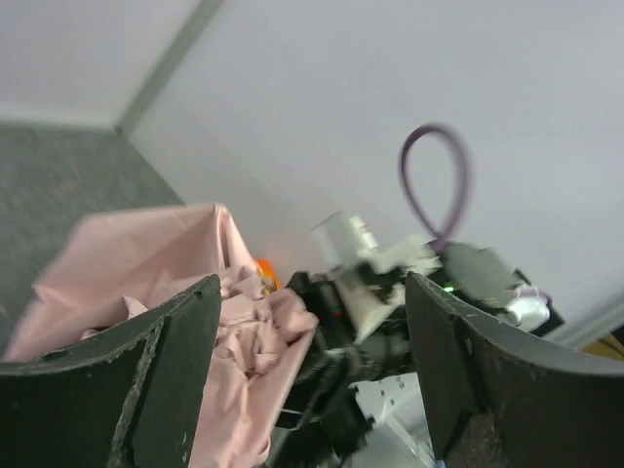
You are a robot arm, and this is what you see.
How far from the camera would you say the spot at (475, 191) is?
0.761 m

depth of the spot at (267, 150)
0.859 m

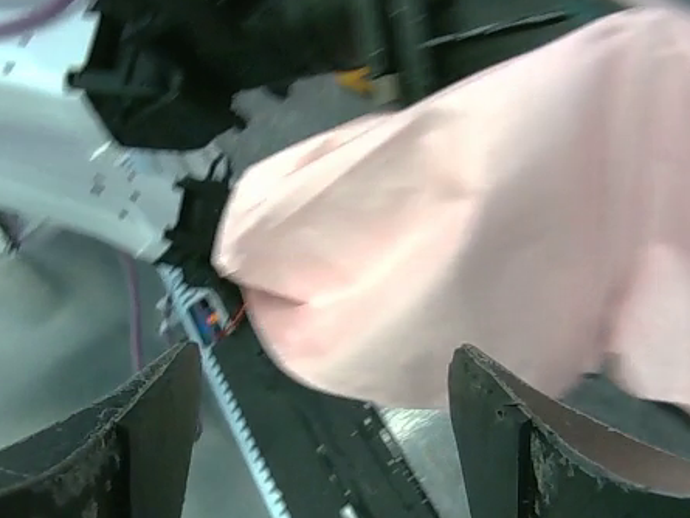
How far from the camera would you say the spot at (393, 3) is?
0.222 m

depth of the spot at (231, 165)
0.718 m

